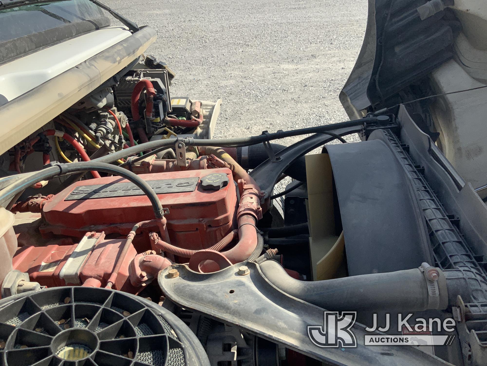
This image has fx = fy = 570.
Prompt: Give me a length estimate for the black rubber hose at pixel (216, 143).
Options: 0.60 metres | 1.27 metres | 5.68 metres | 2.68 metres
Response: 1.27 metres

Prompt: Estimate the red wire at pixel (75, 146)'s real width, not how big it looks in the image.
Response: 0.02 metres

Prompt: narrower than 0.06 metres, the coolant hose at pixel (361, 290)?
Options: No | Yes
Response: No

Prompt: Could you work out the distance between the red painted engine block at pixel (134, 207) and the yellow wire at pixel (84, 135)?
Options: 0.47 metres | 0.29 metres
Response: 0.47 metres

Prompt: Confirm or deny: the black rubber hose at pixel (216, 143) is wider than 0.05 metres.
Options: Yes | No
Response: No

Prompt: Please give distance of the black rubber hose at pixel (216, 143) from the red wire at pixel (75, 146).
Options: 0.45 metres | 1.80 metres | 0.90 metres
Response: 0.45 metres

